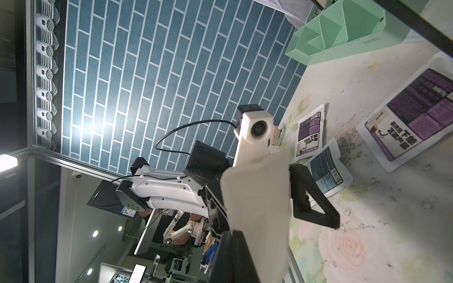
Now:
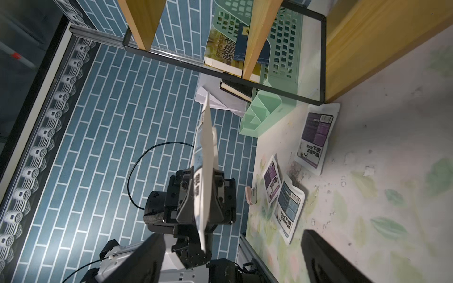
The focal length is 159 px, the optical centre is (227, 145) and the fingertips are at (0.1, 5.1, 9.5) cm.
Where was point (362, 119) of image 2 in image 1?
out of view
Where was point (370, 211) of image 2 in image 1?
[452, 263]
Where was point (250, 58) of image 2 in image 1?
out of view
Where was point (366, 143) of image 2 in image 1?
out of view
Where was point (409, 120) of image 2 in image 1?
out of view
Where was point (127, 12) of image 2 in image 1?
out of view
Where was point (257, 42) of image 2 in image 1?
out of view
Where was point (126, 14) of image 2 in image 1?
out of view
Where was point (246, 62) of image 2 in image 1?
out of view
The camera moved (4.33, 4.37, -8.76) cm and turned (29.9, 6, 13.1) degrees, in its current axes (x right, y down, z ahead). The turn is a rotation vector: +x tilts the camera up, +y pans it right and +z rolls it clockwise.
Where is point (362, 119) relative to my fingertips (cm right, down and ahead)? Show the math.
Match in image 1: out of view, so can't triangulate
Estimated depth ~ 23.2 cm
Right of the camera ~ 19.6 cm
Down from the camera ~ -3.6 cm
Offset = (right, down, depth) - fingertips = (19.6, -3.6, 23.2) - (0.1, 5.1, 9.5) = (19.5, -8.7, 13.7) cm
Would closing now pinch that exact spot? no
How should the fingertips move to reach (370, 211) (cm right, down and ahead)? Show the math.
Match in image 1: (452, 263)
Lens distortion: small, but non-square pixels can throw off triangulation
Estimated depth ~ 19.7 cm
Right of the camera ~ 17.7 cm
Down from the camera ~ 7.5 cm
Offset = (right, down, depth) - fingertips = (17.7, 7.5, 19.7) - (0.1, 5.1, 9.5) = (17.6, 2.4, 10.2) cm
Would closing now pinch that exact spot? no
